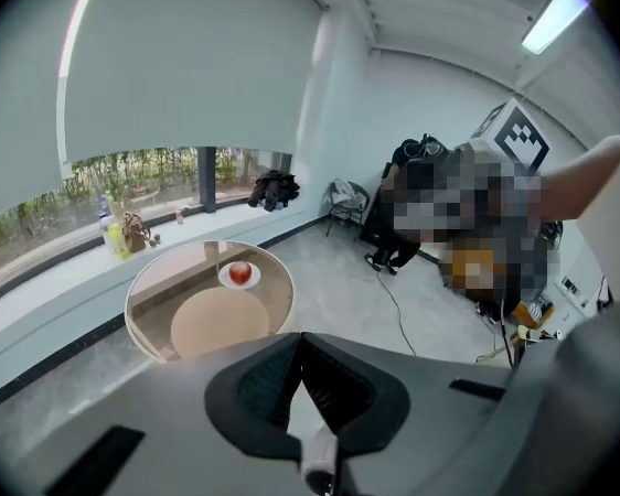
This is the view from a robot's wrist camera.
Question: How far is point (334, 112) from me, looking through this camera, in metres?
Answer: Estimated at 1.660 metres.

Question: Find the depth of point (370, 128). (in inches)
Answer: About 84.2 inches.

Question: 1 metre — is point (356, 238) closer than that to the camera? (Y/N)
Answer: N

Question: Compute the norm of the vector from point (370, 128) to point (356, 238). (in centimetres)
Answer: About 169.2 centimetres, straight-line.

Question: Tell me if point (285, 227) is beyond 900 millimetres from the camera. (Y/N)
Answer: Y

